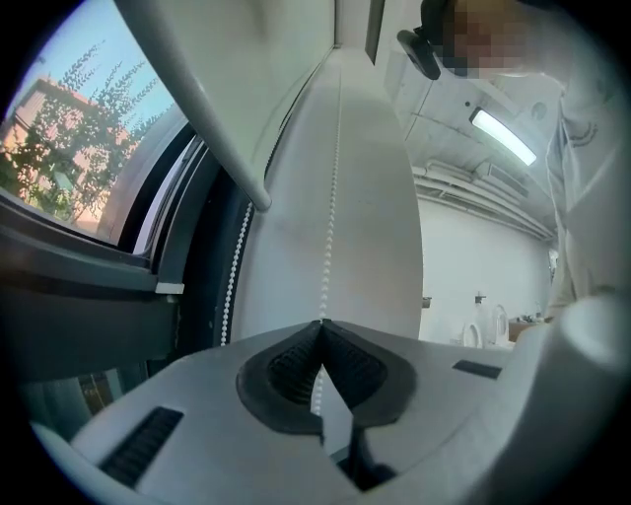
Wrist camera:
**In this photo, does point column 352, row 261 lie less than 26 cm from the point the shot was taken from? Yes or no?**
yes

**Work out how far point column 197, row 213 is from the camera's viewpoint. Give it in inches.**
That's 5.2 in.

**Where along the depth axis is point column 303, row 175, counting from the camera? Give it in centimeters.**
It's 20.1 cm away.

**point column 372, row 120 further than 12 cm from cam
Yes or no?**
yes

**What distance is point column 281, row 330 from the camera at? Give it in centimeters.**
9.2 cm.

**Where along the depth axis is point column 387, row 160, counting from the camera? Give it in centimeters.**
About 20.2 cm.

